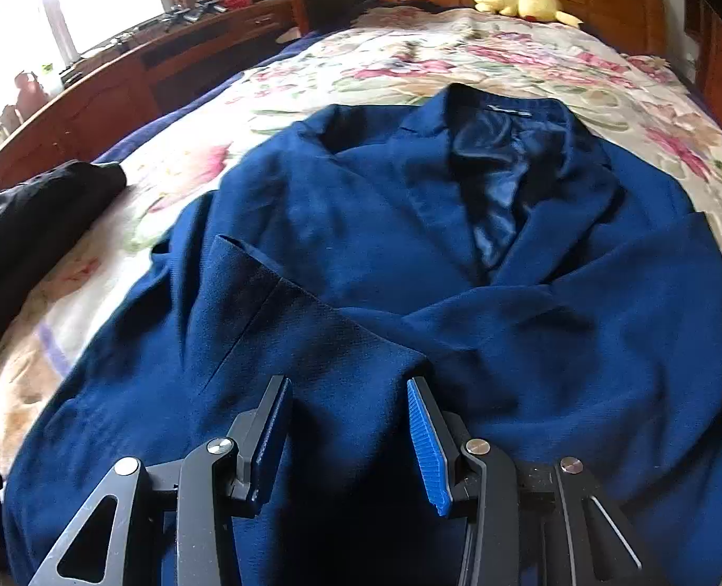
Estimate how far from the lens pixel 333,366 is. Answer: Approx. 0.123 m
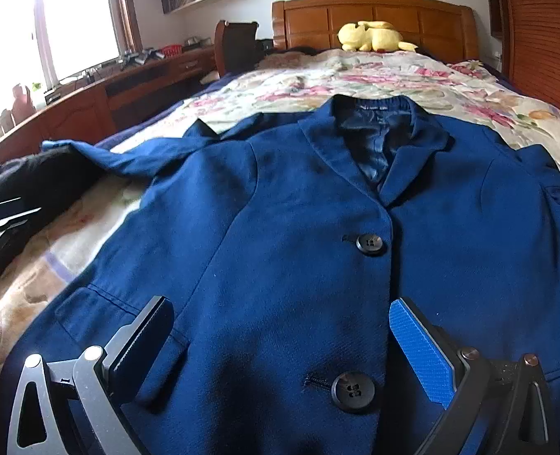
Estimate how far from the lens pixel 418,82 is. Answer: Approx. 0.690 m
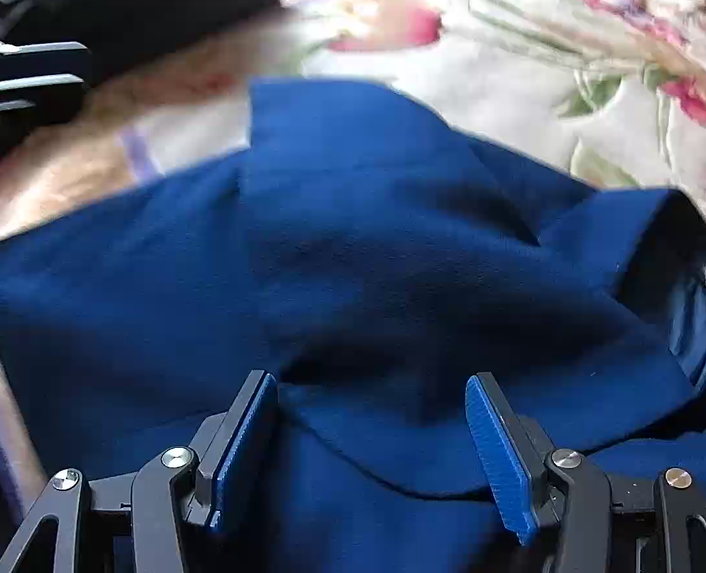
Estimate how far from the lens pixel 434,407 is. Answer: Approx. 0.108 m
